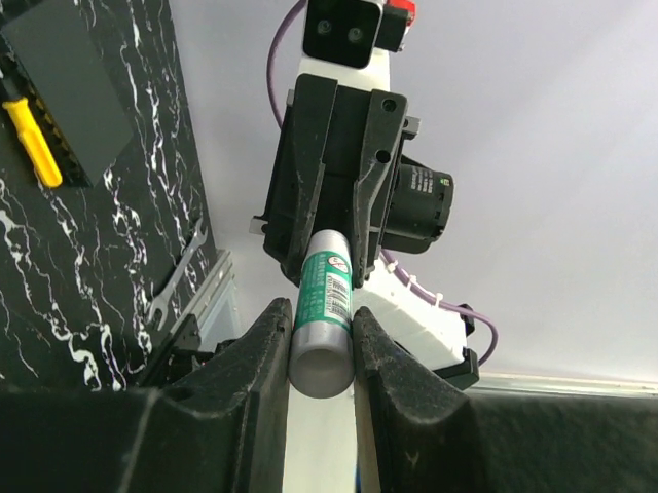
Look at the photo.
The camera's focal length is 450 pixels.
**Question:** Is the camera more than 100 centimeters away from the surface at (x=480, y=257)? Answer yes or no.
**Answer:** No

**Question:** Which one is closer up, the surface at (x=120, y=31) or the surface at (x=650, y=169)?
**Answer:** surface at (x=120, y=31)

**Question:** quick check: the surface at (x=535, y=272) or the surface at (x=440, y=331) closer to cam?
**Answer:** surface at (x=440, y=331)

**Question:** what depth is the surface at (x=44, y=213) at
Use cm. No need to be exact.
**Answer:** 42

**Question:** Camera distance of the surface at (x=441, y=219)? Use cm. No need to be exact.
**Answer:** 34

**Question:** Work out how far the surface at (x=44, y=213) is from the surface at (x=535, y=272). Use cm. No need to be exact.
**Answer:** 76

